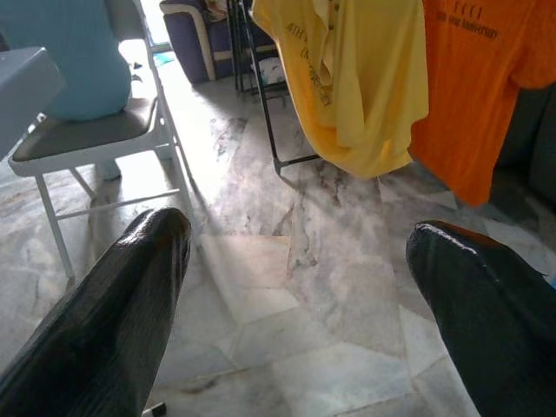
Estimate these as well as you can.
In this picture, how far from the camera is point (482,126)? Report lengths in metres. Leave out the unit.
0.940
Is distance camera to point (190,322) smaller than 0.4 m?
No.
